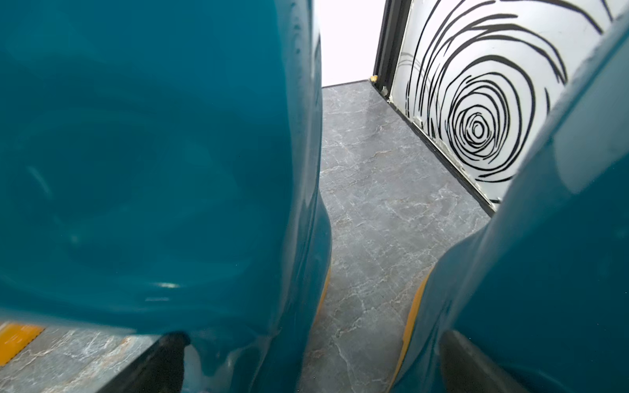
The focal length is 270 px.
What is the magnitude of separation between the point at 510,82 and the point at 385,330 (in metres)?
0.285

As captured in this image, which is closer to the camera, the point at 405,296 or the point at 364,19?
the point at 405,296

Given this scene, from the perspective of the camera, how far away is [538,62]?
0.264m

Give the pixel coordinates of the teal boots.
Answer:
(127, 144)

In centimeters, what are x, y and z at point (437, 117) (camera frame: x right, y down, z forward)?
(19.2, -11.5, 41.2)

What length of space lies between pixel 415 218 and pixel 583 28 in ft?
0.674

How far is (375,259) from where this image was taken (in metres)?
0.248

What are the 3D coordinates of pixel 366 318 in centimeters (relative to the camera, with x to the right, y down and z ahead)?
(4.2, 9.2, 21.4)

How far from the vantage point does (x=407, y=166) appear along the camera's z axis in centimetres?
33.0

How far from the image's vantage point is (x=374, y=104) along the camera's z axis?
0.414 m

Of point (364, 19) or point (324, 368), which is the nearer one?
point (324, 368)

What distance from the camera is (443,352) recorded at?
0.087 meters

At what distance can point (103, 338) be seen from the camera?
0.203m

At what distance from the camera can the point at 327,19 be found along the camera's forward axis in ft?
1.362

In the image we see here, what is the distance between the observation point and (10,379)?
18.6 centimetres

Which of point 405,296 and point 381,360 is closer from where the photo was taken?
point 381,360

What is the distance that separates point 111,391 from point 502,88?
0.392 meters

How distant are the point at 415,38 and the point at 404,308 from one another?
390 mm
